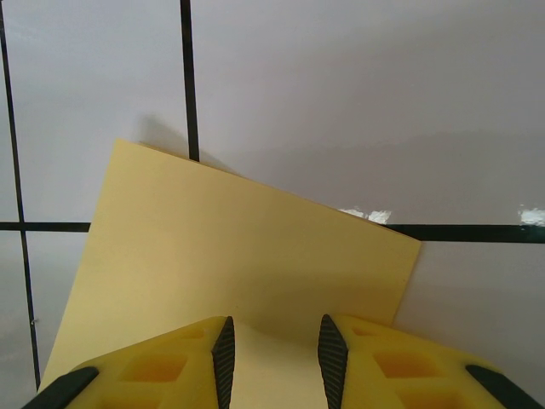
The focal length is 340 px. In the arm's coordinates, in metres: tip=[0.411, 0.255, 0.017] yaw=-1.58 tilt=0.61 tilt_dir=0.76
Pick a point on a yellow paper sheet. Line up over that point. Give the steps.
Yellow paper sheet: at (193, 242)
Where the gripper would land: (288, 324)
Offset right in the image ~ -0.032 m
Offset up in the image ~ 0.023 m
Image right, in the arm's axes = (cos(yaw), sin(yaw)) = (cos(-1.58), sin(-1.58)) = (-0.009, -1.000)
Image up, in the arm's axes = (-sin(yaw), cos(yaw)) = (1.000, -0.009)
Move = offset right * image right + offset up * image up = -0.032 * (-0.009, -1.000) + 0.023 * (1.000, -0.009) = (0.023, 0.032) m
Target = tip + move = (0.411, 0.255) + (0.023, 0.032) = (0.434, 0.287) m
Length of the move = sqrt(0.023**2 + 0.032**2) = 0.039 m
Lined up already (within 0.02 m)? 0.039 >= 0.02, so no
